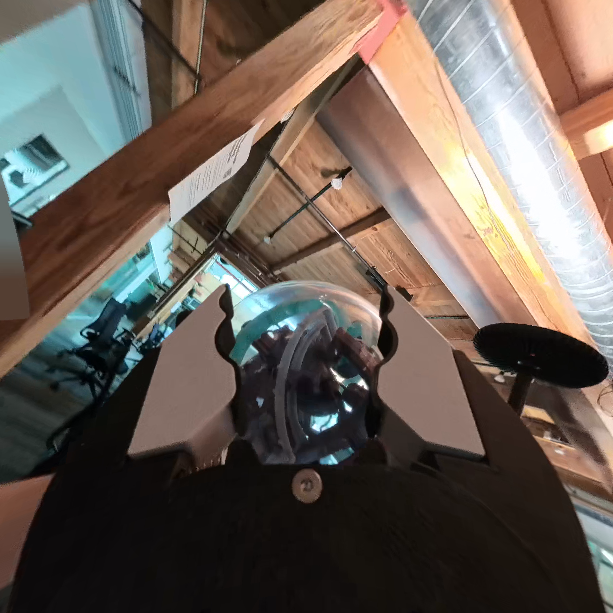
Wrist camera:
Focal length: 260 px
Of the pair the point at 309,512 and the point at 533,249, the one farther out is the point at 533,249.
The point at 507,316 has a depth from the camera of 7.5ft.
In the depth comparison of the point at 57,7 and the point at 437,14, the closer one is the point at 437,14.
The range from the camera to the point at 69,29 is 7.3ft.
